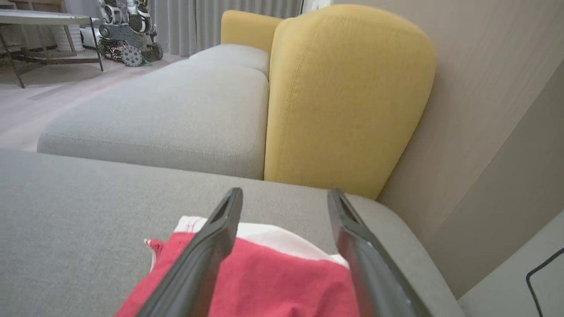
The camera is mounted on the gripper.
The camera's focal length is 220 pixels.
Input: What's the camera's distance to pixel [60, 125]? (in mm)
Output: It's about 515 mm away.
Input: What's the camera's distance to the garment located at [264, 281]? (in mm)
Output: It's about 162 mm away.
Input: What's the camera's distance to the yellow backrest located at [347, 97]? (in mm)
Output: It's about 411 mm away.
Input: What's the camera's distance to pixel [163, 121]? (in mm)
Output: It's about 578 mm away.
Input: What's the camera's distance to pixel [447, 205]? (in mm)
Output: It's about 376 mm away.
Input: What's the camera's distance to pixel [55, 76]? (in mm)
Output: It's about 1703 mm away.
